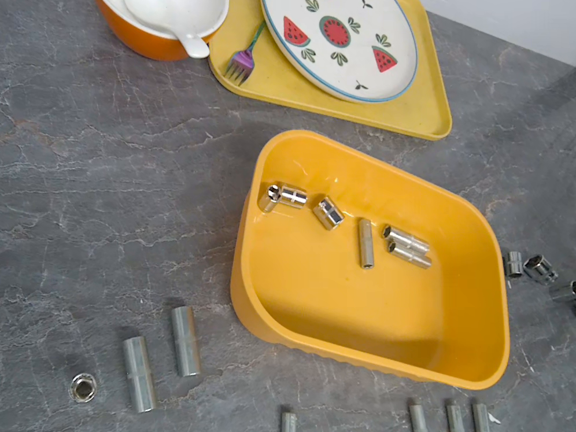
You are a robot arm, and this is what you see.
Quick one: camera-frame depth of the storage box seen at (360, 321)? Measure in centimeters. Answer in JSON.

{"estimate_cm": 35.3}

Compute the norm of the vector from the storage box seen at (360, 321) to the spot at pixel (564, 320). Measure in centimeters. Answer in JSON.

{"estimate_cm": 29.9}

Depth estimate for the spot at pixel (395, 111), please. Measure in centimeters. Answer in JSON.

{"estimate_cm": 49.1}

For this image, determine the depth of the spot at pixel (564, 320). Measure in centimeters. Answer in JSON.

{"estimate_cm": 48.9}

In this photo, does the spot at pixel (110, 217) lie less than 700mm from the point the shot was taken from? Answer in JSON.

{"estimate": true}

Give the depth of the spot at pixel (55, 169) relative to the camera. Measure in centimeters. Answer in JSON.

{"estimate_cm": 29.0}

